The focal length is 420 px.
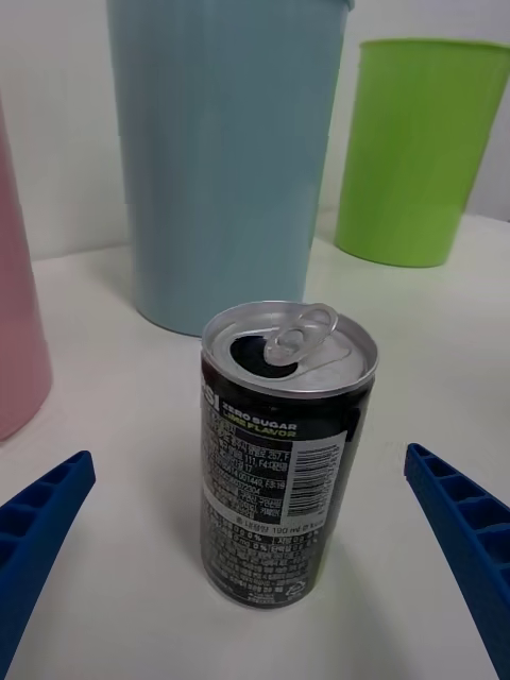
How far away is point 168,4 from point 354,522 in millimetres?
278

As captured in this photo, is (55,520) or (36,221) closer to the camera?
(55,520)

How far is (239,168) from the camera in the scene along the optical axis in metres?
0.263

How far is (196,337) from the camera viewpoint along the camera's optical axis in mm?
331

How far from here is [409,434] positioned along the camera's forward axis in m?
0.245

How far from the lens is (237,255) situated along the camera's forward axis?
29.5cm

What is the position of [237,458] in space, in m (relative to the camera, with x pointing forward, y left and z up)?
(0.120, 0.005, -0.033)

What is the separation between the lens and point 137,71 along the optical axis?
248 mm

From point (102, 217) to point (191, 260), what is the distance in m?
0.241

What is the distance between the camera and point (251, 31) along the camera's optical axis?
0.223 m

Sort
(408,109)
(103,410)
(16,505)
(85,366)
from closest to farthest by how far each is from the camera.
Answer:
1. (16,505)
2. (103,410)
3. (85,366)
4. (408,109)

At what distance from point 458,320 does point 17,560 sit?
38.6 cm

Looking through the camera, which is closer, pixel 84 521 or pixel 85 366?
pixel 84 521

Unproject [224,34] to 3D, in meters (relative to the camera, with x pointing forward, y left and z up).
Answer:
(0.223, 0.015, 0.166)

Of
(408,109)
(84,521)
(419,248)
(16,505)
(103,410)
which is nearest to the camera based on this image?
(16,505)

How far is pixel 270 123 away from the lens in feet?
0.831

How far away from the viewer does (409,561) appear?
0.572 ft

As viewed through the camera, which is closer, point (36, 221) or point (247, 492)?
point (247, 492)

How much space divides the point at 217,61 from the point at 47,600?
27.0 cm

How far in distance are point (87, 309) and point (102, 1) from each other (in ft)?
0.970

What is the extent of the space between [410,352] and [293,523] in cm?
23.5

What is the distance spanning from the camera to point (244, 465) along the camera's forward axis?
0.392 ft

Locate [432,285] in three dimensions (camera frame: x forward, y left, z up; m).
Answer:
(0.462, -0.199, 0.063)
